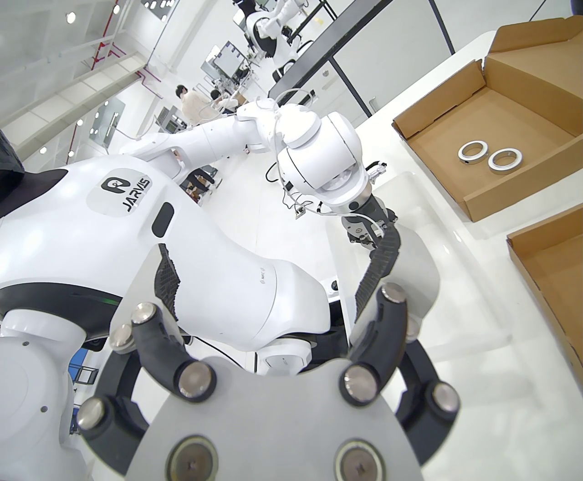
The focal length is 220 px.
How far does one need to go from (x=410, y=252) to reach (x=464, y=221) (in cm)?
40.4

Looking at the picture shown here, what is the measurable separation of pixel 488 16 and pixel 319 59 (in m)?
1.900

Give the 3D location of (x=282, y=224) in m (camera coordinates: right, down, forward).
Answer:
(-0.005, -0.081, 1.996)

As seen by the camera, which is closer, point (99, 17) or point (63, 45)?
point (63, 45)

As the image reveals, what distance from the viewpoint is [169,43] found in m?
4.547

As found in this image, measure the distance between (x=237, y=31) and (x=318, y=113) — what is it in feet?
16.442

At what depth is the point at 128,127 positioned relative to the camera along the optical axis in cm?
527.6

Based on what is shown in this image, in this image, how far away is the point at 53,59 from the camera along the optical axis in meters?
3.536

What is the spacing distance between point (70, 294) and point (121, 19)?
268.78 inches

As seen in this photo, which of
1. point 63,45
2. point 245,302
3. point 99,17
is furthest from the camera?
point 99,17

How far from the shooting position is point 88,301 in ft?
0.863

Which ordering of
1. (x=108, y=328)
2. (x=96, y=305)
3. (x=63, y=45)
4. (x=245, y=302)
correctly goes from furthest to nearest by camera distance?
1. (x=63, y=45)
2. (x=245, y=302)
3. (x=108, y=328)
4. (x=96, y=305)

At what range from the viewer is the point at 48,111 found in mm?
3714

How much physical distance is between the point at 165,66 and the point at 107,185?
6.453 metres

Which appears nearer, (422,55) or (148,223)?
(148,223)

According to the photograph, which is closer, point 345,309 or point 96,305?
point 96,305

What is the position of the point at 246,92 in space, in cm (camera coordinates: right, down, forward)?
(-67.1, -263.7, 403.5)

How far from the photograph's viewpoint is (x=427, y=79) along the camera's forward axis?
608 millimetres

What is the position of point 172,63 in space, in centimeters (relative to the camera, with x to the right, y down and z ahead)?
(-250.7, -388.1, 482.1)

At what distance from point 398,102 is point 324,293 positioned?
629 mm

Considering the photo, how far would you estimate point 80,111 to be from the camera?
4212 millimetres

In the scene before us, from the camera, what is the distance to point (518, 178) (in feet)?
0.959

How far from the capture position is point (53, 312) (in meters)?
0.252
